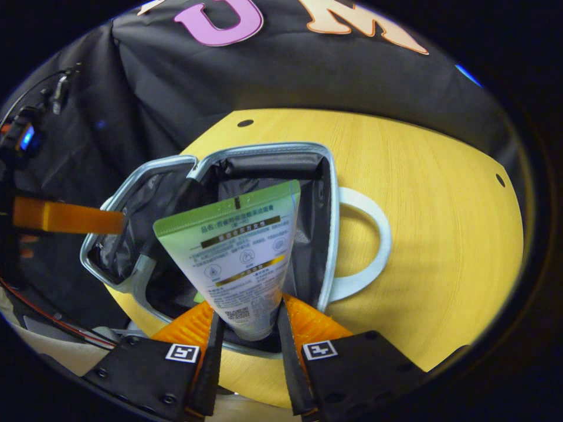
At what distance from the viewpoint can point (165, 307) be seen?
0.568ft

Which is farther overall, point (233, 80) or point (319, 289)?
point (233, 80)

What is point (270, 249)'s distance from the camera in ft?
0.25

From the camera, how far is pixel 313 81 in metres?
0.43

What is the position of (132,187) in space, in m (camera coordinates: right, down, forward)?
(-0.345, -0.067, 0.338)

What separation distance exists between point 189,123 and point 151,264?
0.76 m

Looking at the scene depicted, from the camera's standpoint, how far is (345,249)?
25.8 centimetres

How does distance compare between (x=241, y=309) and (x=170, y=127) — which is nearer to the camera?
(x=241, y=309)

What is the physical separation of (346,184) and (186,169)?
12.06 inches

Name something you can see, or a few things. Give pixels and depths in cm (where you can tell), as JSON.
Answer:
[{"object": "open suitcase", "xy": [326, 176]}, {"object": "table", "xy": [431, 234]}, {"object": "large tube", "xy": [238, 258], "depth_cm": 6.8}]

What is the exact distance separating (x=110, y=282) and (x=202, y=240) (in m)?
0.26

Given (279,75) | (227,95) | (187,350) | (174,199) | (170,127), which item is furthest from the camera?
(170,127)

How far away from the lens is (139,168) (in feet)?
1.13

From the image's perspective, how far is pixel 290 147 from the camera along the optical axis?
0.28 m

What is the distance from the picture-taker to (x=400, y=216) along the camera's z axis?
10.74 inches

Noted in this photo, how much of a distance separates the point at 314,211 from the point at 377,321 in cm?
20.0

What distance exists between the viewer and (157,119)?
0.67 metres

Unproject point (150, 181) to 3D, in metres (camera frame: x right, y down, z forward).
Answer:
(-0.296, -0.080, 0.352)
